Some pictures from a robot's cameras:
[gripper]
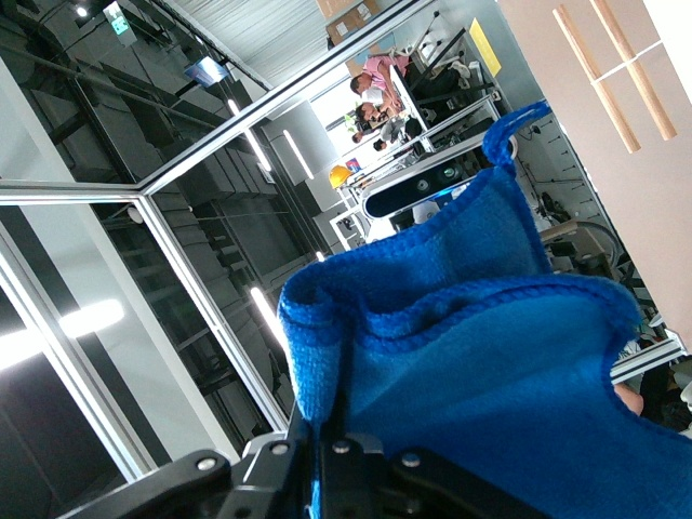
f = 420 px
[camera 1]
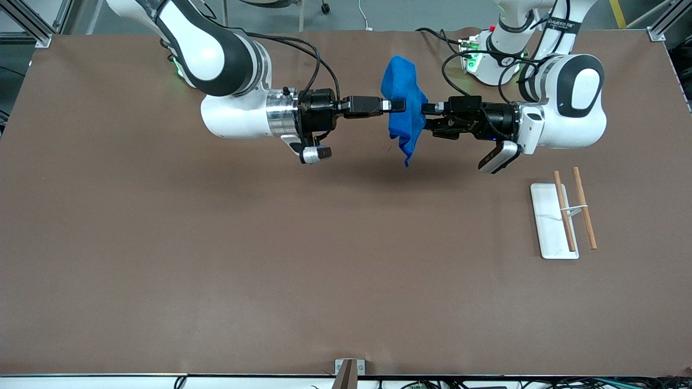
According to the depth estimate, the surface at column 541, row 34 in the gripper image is 93 cm from the camera.
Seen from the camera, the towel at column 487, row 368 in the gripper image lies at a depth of 14 cm.
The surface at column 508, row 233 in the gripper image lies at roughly 15 cm from the camera.
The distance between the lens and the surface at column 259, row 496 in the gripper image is 9 cm.
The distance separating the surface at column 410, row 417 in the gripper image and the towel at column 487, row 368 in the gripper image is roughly 3 cm.
